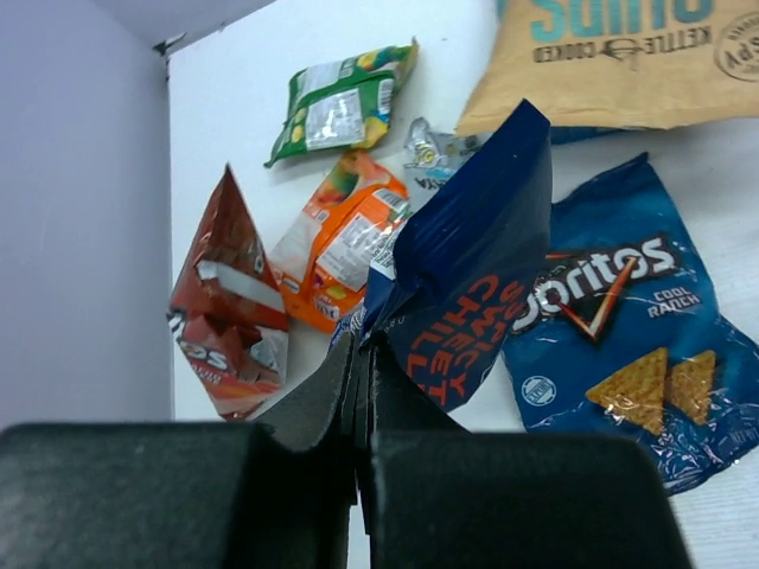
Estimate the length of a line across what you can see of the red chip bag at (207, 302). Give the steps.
Physical size ≈ 8.3 cm
Edges: (168, 317), (272, 278)
Apparent size = √((272 - 168)² + (317 - 278)²) = 111 px
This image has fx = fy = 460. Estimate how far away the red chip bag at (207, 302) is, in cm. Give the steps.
Distance from the camera = focal length × physical size / apparent size = 460 × 8.3 / 111 = 34.4 cm
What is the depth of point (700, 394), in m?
0.300
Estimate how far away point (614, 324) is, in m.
0.316
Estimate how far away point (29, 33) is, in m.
0.497
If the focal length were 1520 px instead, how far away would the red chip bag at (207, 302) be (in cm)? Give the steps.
Distance from the camera = focal length × physical size / apparent size = 1520 × 8.3 / 111 = 113.7 cm
